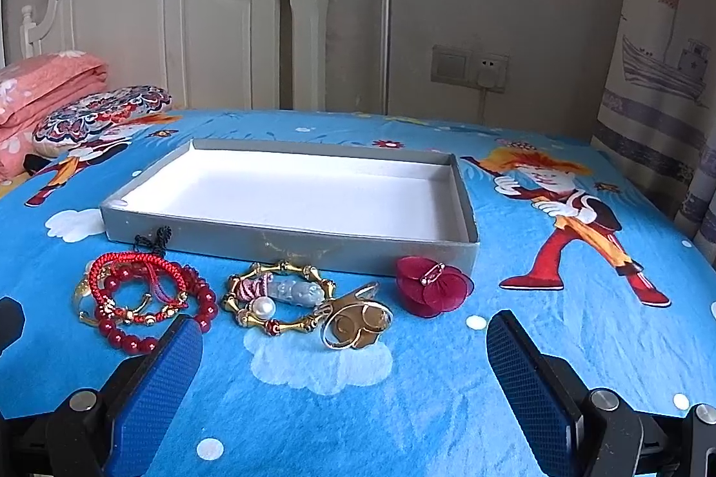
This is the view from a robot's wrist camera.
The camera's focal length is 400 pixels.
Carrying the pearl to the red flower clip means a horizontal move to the right in the frame.
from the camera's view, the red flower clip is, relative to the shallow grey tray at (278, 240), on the right.
